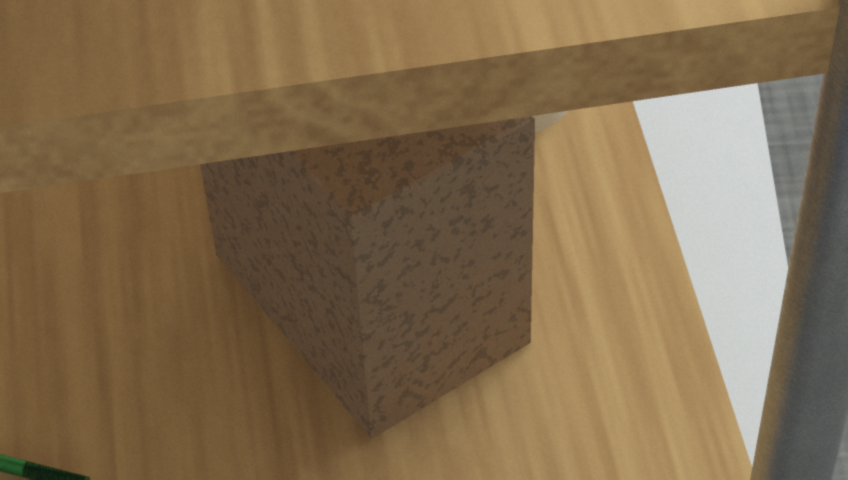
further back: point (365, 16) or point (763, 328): point (763, 328)
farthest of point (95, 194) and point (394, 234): point (95, 194)
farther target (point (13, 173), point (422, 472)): point (422, 472)
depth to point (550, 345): 578 mm
